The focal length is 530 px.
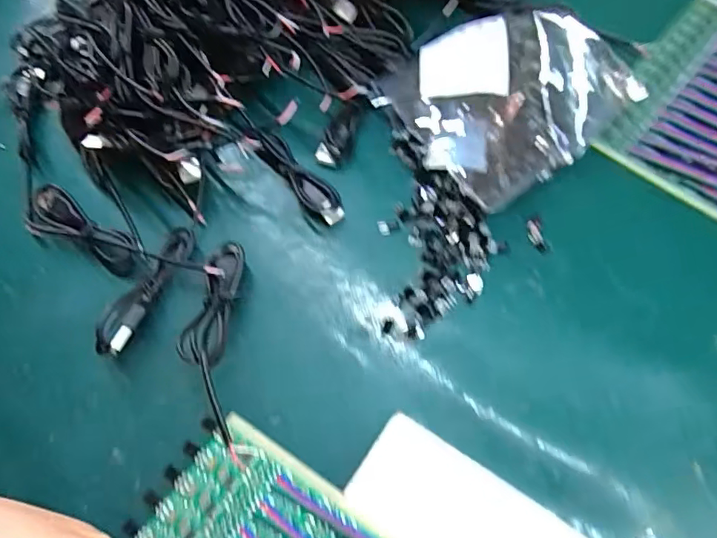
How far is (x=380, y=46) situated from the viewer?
0.362 meters

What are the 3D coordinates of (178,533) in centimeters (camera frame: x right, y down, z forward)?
(-7.2, 10.5, 21.3)

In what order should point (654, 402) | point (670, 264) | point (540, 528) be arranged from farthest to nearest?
point (670, 264) > point (654, 402) > point (540, 528)

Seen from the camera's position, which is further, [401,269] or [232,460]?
[401,269]

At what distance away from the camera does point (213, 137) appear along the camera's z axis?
311mm

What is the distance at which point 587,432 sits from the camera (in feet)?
0.853

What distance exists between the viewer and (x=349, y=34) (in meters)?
0.359

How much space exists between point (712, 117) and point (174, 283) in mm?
345

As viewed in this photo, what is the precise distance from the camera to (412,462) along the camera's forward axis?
226mm

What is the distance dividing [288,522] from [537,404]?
13.3cm

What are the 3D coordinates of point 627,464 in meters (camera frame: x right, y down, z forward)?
(0.128, 0.092, 0.253)

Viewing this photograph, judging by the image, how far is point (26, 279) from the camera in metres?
0.316

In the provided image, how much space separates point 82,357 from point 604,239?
0.979 feet

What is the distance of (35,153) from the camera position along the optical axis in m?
0.348

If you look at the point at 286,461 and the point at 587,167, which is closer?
the point at 286,461

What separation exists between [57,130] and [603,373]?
0.353m

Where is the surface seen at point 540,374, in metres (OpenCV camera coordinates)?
(0.093, 0.054, 0.273)

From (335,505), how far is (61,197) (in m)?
0.241

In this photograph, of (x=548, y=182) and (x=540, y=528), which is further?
(x=548, y=182)

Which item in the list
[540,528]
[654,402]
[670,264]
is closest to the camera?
[540,528]

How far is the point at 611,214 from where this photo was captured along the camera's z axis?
12.32 inches

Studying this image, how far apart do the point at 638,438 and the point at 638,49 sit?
25.8cm

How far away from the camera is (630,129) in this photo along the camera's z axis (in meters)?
0.337
